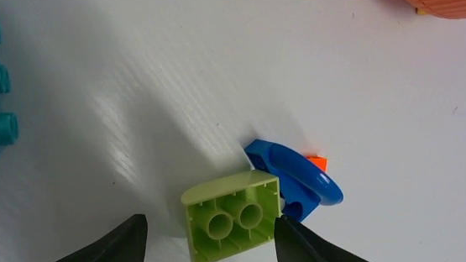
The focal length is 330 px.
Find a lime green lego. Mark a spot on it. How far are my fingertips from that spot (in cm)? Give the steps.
Where the fingertips would meet: at (208, 221), depth ≈ 14.9 cm
Lime green lego: at (234, 210), depth ≈ 14.9 cm
Forward = object depth − fingertip depth = 14.9 − 14.9 = 0.0 cm
Right of the fingertips ≈ 1.2 cm
Down from the fingertips ≈ -0.5 cm
Straight-line distance = √(forward² + right² + down²) = √(0.0² + 1.2² + (-0.5)²) = 1.3 cm
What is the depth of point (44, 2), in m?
0.118
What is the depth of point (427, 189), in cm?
24.6
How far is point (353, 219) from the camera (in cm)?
21.6
